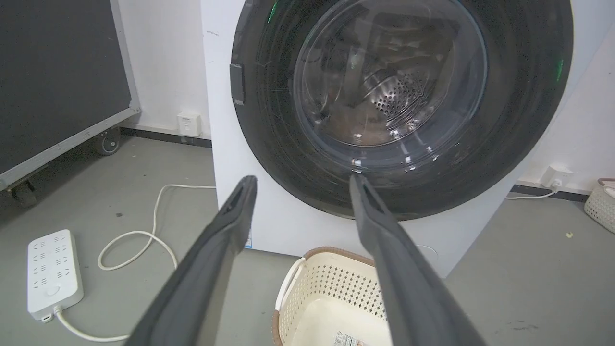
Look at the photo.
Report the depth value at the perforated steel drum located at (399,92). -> 422mm
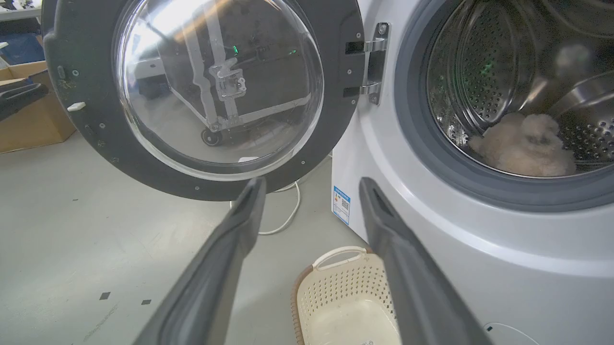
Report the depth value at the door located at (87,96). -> 308mm
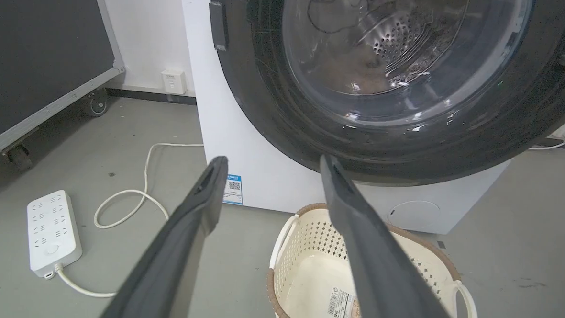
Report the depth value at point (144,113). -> 1020mm
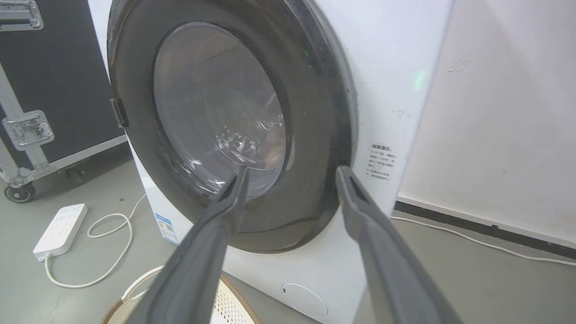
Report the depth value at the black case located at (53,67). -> 781mm
